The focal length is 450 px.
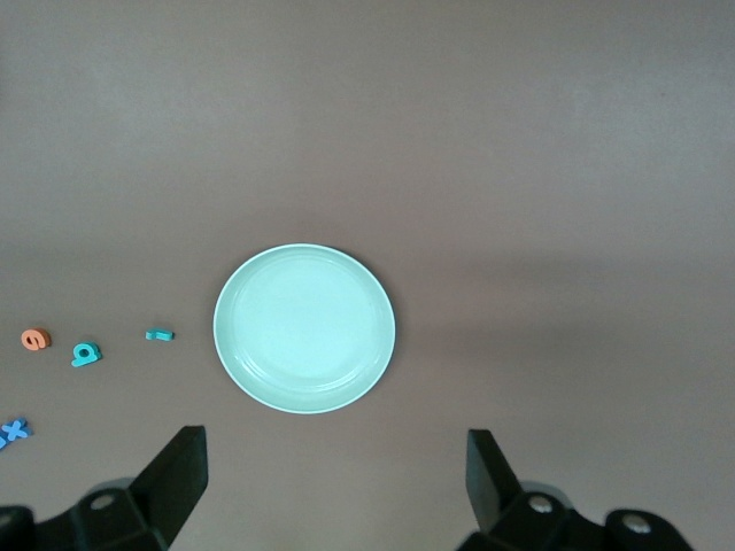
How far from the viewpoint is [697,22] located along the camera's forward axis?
43.9 cm

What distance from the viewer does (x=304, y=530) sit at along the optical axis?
0.577 meters

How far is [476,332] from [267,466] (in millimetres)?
309

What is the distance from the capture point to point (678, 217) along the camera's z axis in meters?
0.485

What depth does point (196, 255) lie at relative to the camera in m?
0.489

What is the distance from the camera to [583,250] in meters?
0.493

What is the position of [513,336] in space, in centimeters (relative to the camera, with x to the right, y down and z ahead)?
(16.6, 6.9, 51.5)

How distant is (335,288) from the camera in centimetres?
49.4

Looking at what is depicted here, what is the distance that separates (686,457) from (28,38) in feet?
2.874

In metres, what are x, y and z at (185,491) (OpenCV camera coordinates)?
(-0.056, 0.065, 0.132)

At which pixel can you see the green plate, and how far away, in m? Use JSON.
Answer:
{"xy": [306, 328], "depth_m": 0.506}

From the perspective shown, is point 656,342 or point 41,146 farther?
point 656,342

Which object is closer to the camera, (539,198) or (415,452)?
(539,198)

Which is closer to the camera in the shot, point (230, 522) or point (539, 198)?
point (539, 198)

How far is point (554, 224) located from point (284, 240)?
296 millimetres

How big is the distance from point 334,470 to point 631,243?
0.441 metres

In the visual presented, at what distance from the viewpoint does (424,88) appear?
45.1 centimetres

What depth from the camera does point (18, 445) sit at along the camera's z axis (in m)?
0.543
